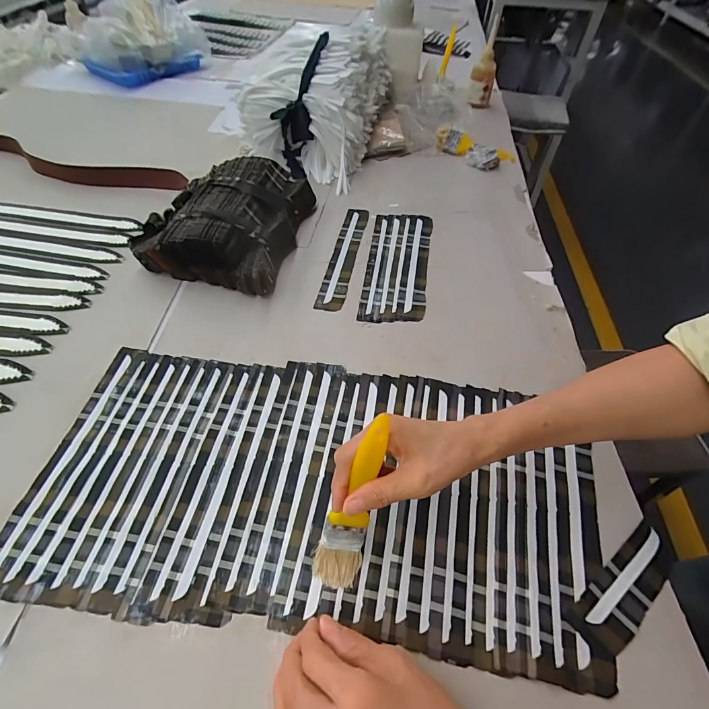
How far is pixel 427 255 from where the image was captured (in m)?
0.63

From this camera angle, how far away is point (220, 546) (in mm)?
350

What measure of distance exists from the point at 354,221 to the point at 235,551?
0.55m

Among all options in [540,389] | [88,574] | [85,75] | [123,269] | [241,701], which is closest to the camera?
[241,701]

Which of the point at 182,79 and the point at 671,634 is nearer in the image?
the point at 671,634

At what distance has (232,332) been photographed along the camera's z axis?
509 mm

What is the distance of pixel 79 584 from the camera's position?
1.081 ft

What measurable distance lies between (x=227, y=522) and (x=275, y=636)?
10.5 centimetres

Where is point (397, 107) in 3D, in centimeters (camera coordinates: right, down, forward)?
(10.5, -60.9, 93.1)

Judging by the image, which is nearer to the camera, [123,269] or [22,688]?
[22,688]

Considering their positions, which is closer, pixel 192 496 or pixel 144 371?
pixel 192 496

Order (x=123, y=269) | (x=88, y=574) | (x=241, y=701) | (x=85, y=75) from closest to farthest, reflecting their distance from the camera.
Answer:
(x=241, y=701) < (x=88, y=574) < (x=123, y=269) < (x=85, y=75)

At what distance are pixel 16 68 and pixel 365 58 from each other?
1165 millimetres

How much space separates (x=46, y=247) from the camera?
24.41 inches

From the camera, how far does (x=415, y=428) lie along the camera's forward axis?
0.30 metres

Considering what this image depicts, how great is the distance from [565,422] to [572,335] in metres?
0.25

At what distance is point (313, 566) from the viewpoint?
340 millimetres

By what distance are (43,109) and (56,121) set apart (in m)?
0.04

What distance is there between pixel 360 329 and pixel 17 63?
153.2cm

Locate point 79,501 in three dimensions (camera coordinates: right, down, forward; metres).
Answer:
(-0.269, 0.144, 0.370)

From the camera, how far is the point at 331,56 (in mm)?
808

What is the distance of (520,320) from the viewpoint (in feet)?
1.76

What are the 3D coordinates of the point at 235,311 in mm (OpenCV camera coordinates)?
(-170, -62, 539)
